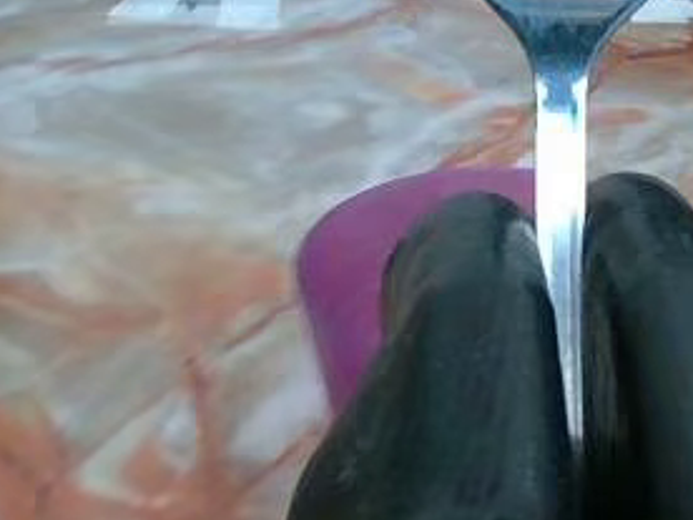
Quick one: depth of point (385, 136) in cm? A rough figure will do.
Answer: 45
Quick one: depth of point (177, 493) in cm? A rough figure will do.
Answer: 26
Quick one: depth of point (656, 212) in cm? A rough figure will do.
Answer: 9
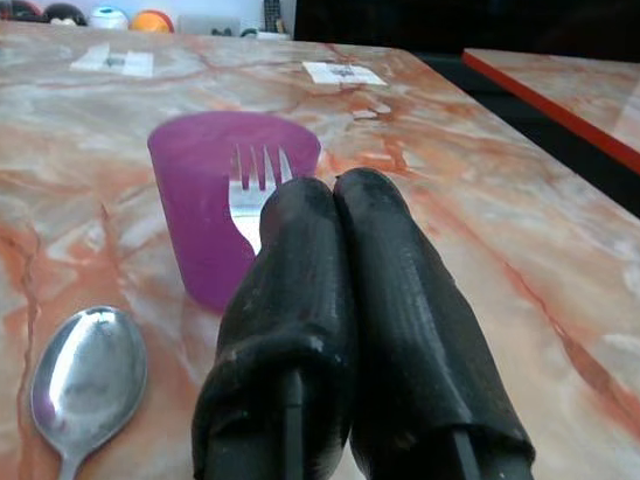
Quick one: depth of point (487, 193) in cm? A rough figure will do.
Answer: 39
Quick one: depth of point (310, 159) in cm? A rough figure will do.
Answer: 20
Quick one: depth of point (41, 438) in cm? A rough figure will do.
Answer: 17
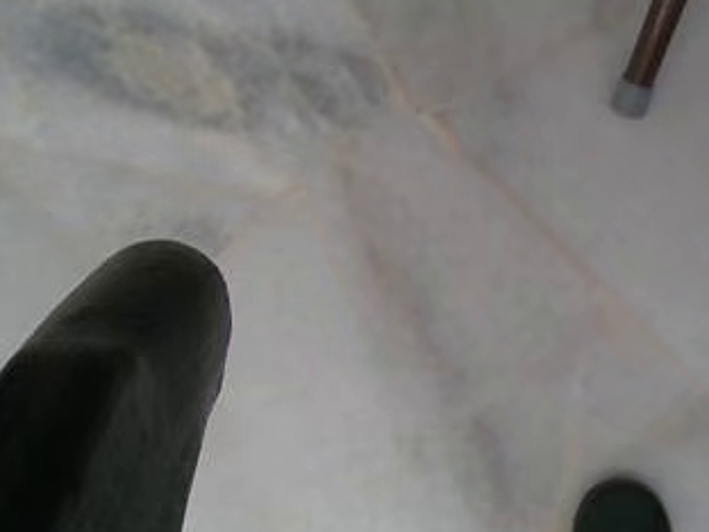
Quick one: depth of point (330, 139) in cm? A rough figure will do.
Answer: 67
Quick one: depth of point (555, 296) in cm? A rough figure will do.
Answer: 63
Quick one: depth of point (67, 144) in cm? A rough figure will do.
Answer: 70
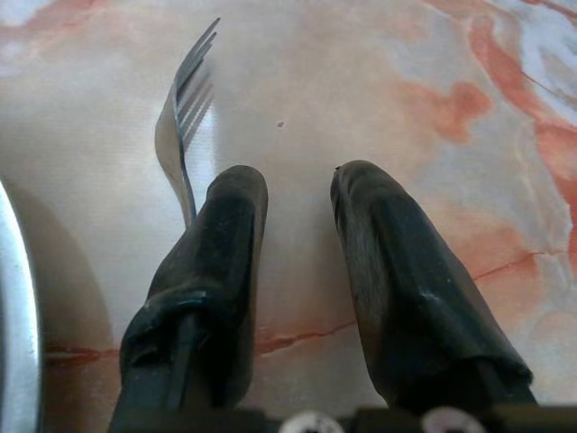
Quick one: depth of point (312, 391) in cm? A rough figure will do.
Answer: 10
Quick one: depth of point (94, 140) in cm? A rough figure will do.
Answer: 12
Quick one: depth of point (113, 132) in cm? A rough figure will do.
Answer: 12
